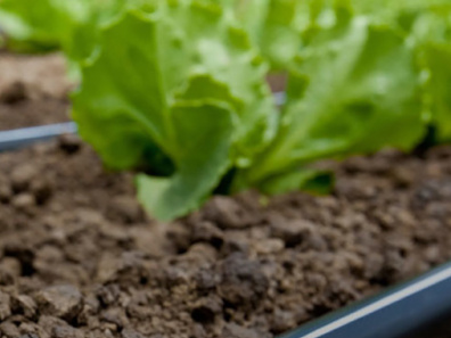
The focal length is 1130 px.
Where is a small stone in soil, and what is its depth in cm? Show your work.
Position in the image: (60, 302)
Endpoints: (34, 297), (82, 305)
Span in the image = √((82 - 34)² + (305 - 297)²) = 49 px
True span ≈ 1.5 cm
Distance = focal length × true span / span in the image = 1130 × 1.5 / 49 = 34.6 cm
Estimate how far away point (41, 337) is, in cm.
34.9
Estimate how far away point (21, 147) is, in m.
0.498
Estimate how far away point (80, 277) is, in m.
0.394
